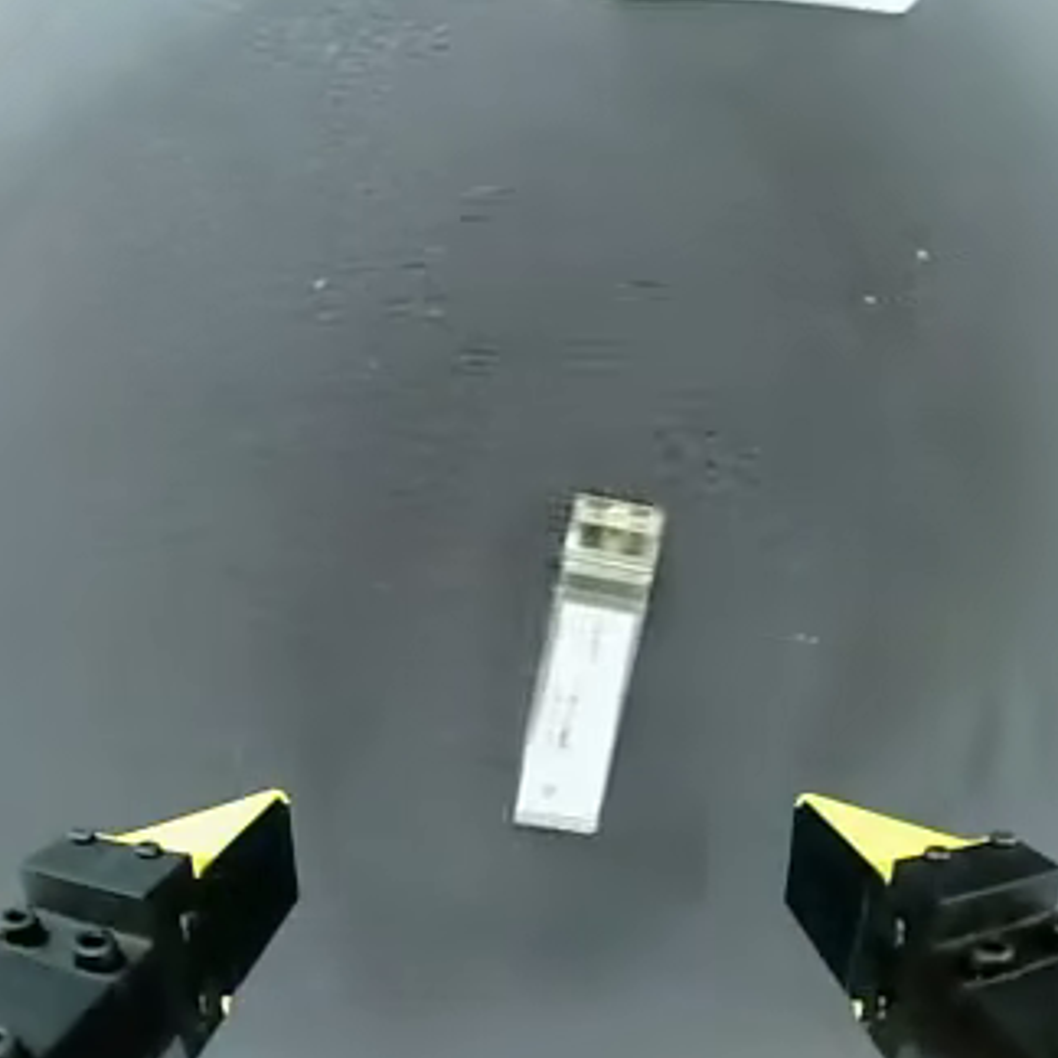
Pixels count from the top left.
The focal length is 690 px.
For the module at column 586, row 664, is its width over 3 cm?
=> no
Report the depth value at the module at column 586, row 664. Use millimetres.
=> Roughly 111 mm.
